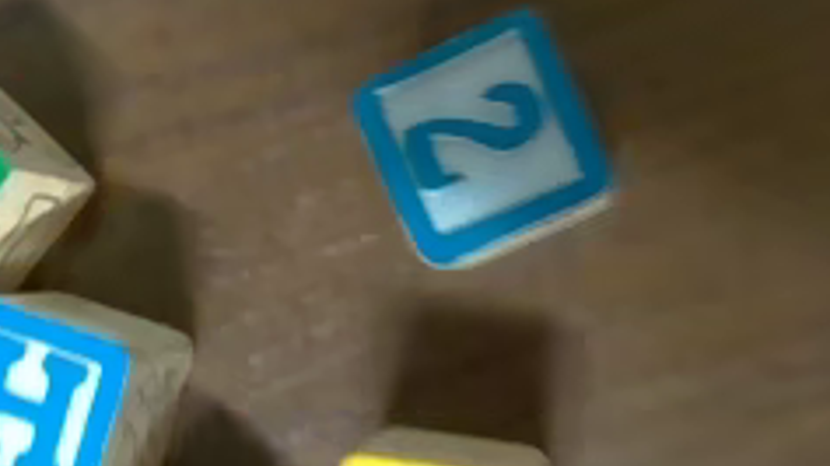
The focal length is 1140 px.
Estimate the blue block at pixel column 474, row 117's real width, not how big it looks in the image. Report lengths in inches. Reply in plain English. Something like 1.2 in.
